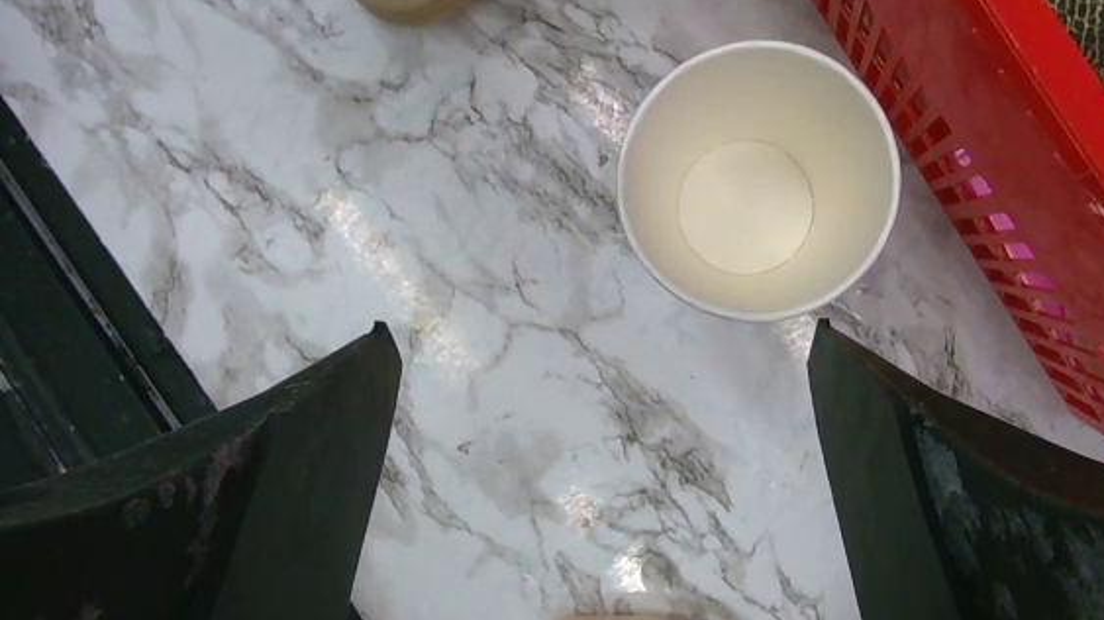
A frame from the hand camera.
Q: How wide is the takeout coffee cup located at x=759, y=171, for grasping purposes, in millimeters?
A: ~88 millimeters
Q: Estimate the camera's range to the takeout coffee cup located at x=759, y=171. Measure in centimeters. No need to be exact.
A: ~34 centimeters
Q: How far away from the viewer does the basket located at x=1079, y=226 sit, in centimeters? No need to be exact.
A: ~25 centimeters
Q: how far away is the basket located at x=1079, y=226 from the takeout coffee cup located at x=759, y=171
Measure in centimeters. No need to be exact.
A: ~13 centimeters
